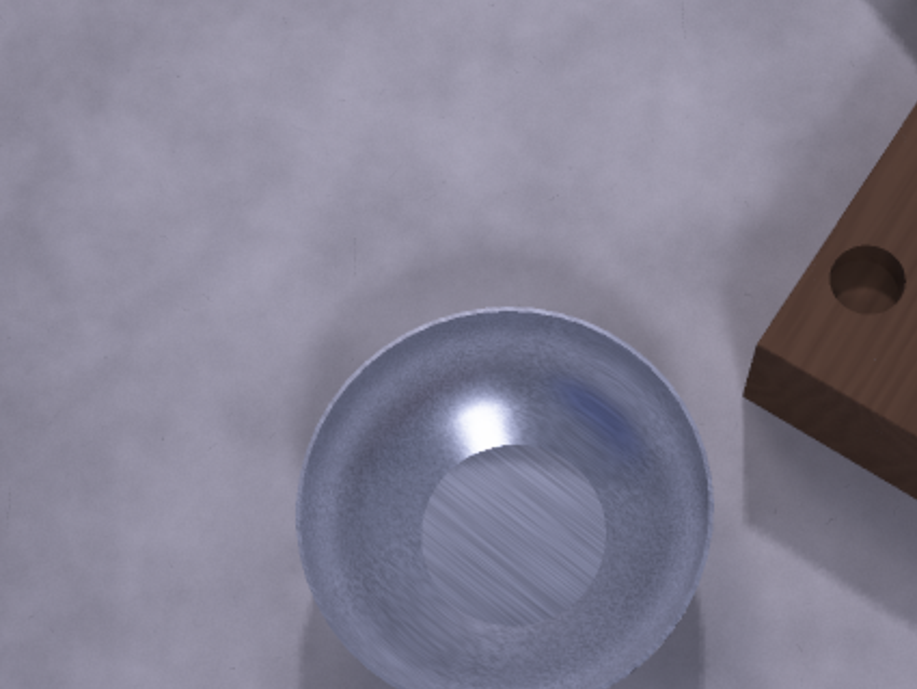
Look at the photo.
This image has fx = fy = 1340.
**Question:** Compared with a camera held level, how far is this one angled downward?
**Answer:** 69 deg.

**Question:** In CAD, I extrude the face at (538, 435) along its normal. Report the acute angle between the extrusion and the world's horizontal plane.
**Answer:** 62 deg.

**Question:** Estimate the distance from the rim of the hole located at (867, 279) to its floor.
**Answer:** 13 mm.

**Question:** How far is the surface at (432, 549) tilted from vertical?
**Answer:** 88 deg.

